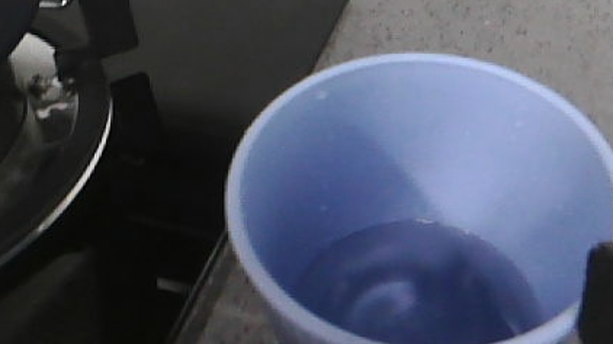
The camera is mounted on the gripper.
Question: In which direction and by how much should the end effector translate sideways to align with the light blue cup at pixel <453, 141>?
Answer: right: 2.8 centimetres

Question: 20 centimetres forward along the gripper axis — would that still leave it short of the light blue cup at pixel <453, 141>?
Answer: no

